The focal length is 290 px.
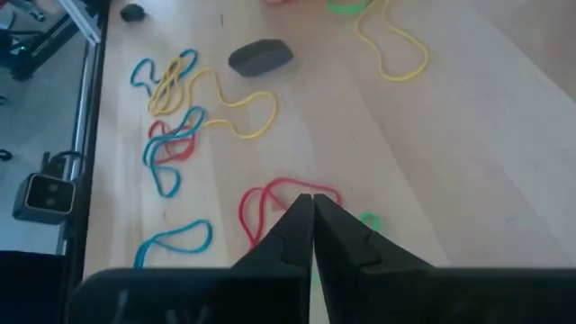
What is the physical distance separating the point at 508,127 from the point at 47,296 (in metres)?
0.424

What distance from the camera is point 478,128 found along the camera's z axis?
171mm

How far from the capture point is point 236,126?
26.9 cm

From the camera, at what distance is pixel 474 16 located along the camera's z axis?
0.196 m

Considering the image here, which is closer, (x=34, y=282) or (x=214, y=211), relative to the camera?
(x=214, y=211)

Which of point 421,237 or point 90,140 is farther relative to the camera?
point 90,140

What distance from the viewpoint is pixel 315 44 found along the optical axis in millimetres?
258

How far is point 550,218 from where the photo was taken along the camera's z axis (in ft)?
0.463

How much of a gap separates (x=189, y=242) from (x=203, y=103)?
142 mm

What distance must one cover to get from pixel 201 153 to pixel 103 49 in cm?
36.3

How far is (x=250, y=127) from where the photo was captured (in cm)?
26.0

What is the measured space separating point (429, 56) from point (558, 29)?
0.067 m

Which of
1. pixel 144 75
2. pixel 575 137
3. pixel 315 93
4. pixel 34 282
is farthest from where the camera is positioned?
pixel 144 75

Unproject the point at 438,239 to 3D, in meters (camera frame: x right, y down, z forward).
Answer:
(0.084, 0.043, 0.160)

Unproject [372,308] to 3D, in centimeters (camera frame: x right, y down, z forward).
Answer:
(1.7, 2.9, 5.8)

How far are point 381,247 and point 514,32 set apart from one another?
0.193 meters

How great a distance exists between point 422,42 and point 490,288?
8.40 inches

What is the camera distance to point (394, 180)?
18.3 cm

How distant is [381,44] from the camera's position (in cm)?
22.4

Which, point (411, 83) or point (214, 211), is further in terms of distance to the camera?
point (214, 211)

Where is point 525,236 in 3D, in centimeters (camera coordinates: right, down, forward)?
(11.8, 3.7, 14.3)

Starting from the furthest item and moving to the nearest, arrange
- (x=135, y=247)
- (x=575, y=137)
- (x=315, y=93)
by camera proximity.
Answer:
(x=135, y=247)
(x=315, y=93)
(x=575, y=137)

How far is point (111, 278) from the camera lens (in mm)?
33
